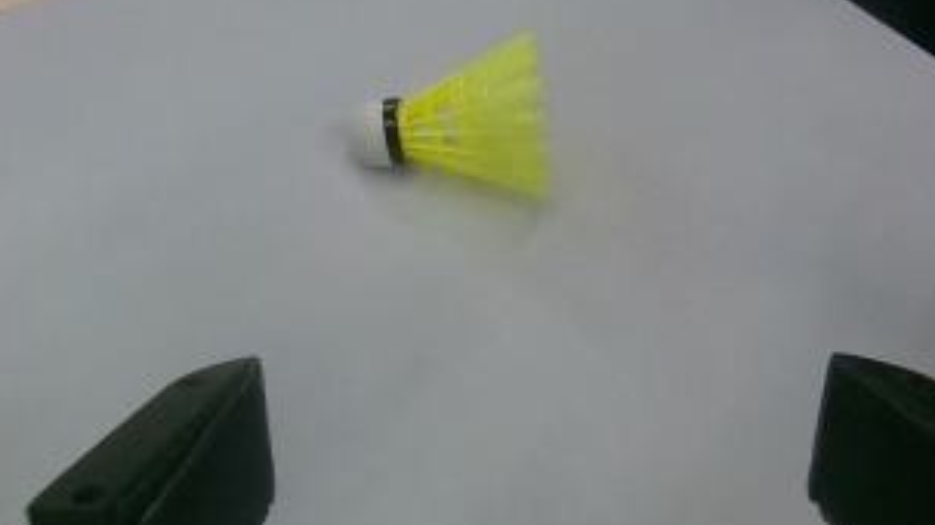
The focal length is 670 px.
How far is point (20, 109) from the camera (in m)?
0.261
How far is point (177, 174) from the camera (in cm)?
26.1
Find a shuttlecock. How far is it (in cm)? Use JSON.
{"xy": [470, 121], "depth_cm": 25.7}
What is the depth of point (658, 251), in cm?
28.9
